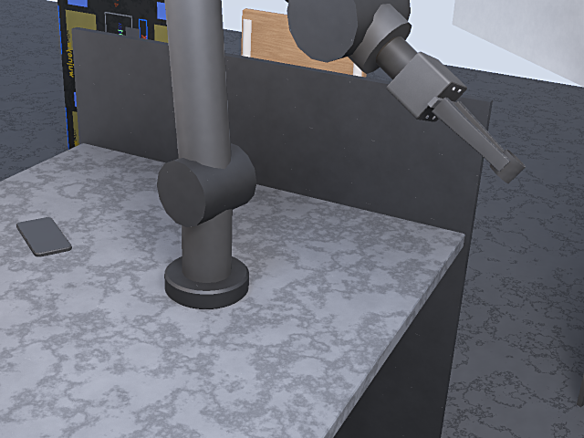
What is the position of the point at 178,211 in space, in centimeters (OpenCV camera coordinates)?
(-17.9, -1.2, 132.8)

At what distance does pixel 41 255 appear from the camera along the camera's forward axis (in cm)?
150.9

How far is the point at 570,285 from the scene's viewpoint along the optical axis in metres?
2.873

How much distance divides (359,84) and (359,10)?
664 millimetres

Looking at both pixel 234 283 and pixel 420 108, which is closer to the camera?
pixel 420 108

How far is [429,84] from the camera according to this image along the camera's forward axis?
983 millimetres

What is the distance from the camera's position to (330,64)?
2.554 m

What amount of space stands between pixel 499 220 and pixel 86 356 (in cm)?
236.7

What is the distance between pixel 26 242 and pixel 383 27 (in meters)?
0.845

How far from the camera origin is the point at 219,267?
1.381 m

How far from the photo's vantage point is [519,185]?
11.975 feet

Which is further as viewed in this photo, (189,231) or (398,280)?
(398,280)

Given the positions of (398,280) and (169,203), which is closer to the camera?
(169,203)

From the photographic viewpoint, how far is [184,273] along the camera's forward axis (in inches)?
55.07

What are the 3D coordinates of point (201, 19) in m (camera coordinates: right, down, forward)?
(-0.131, -0.288, 1.218)

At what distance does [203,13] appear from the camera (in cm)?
121.6

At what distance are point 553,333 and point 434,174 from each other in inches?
45.67

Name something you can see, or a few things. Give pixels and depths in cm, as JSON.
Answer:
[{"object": "phone", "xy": [44, 236], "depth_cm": 156.3}]
